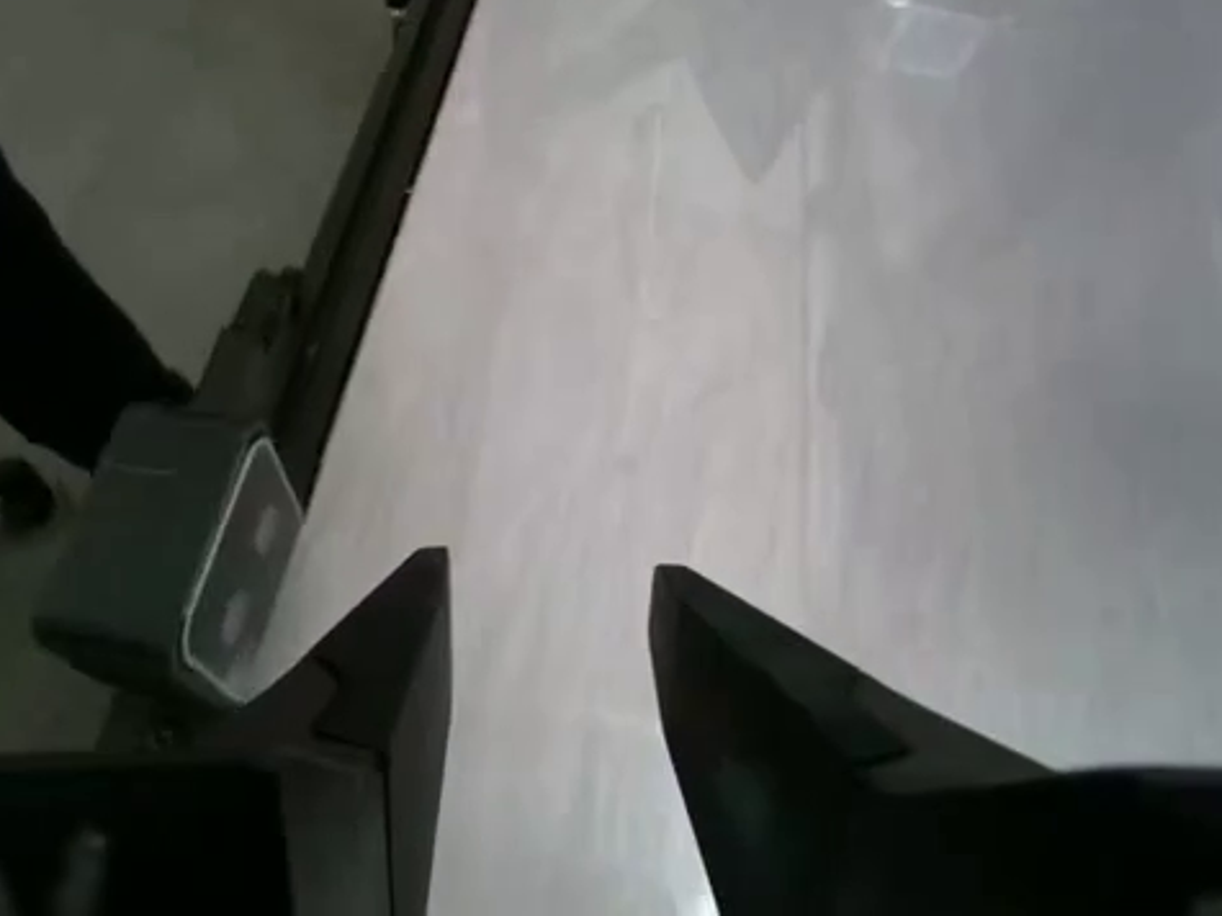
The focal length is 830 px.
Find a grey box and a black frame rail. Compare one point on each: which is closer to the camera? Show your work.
Grey box: pixel (186, 557), depth: about 13.3 cm
Black frame rail: pixel (351, 274), depth: about 22.3 cm
Depths: 13.3 < 22.3
Closer to the camera: grey box
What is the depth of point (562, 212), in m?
0.249
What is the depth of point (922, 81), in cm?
29.8
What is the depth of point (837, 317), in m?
0.243
